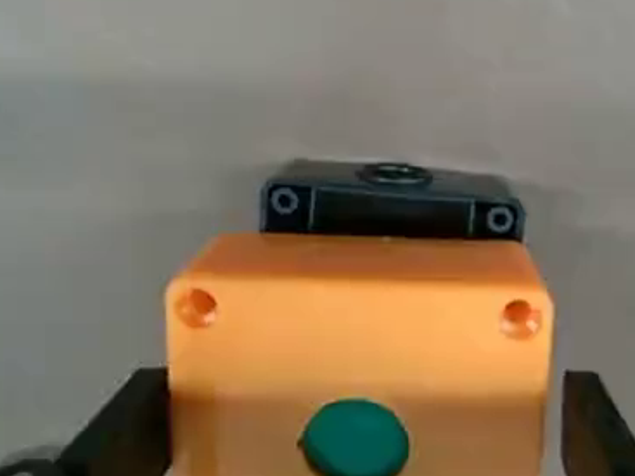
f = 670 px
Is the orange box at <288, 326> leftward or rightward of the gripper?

left

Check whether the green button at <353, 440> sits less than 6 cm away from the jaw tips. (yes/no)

yes

